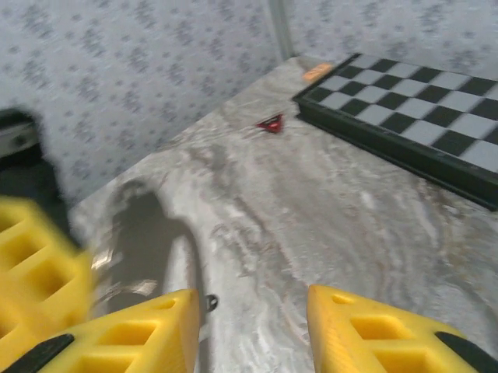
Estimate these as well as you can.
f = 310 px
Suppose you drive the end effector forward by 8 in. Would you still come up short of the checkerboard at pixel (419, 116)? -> Yes.
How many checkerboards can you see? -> There is one checkerboard.
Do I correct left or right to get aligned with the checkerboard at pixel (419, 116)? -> Right.
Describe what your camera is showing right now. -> Yellow gripper fingers reach over a grey marble-patterned surface with a black-and-white checkered board, a small red object and patterned walls behind.
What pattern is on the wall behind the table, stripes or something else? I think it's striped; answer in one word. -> Floral
